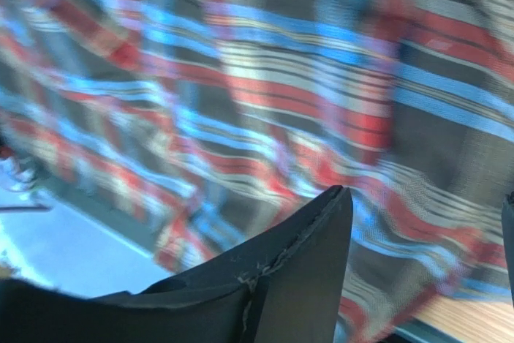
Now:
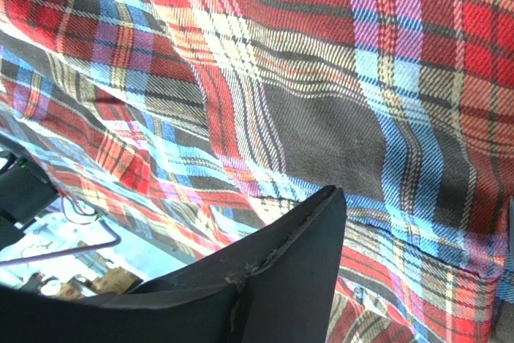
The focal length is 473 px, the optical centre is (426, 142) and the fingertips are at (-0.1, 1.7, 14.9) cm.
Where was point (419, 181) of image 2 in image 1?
out of view
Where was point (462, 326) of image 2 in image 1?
[370, 123]
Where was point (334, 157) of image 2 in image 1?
out of view
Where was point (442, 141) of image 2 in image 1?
out of view
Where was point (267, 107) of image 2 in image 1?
out of view
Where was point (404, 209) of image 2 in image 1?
[333, 25]
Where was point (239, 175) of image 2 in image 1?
[221, 20]
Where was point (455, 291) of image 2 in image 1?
[366, 89]
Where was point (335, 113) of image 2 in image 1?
out of view
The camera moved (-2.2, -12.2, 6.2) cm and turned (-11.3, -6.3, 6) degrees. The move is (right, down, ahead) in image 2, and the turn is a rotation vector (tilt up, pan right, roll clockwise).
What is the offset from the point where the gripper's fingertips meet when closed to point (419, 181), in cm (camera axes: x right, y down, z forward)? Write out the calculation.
Match in image 1: out of view, so can't triangulate
Depth ~ 15.1 cm
Right of the camera = (x - centre x) * depth / focal length = (419 - 426) * 15.1 / 473 = -0.2 cm
Down from the camera = (y - centre y) * depth / focal length = (181 - 142) * 15.1 / 473 = 1.2 cm
Offset = (right, down, depth) - fingertips = (-0.2, 1.2, 15.1) - (-0.1, 1.7, 14.9) = (-0.1, -0.5, 0.2) cm
Is that point where the fingertips would close? yes
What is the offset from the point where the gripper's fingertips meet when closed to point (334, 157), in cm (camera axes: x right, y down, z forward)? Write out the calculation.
Match in image 1: out of view, so can't triangulate
Depth ~ 16.4 cm
Right of the camera = (x - centre x) * depth / focal length = (334 - 426) * 16.4 / 473 = -3.2 cm
Down from the camera = (y - centre y) * depth / focal length = (157 - 142) * 16.4 / 473 = 0.5 cm
Offset = (right, down, depth) - fingertips = (-3.2, 0.5, 16.4) - (-0.1, 1.7, 14.9) = (-3.1, -1.2, 1.5) cm
Is that point where the fingertips would close? no
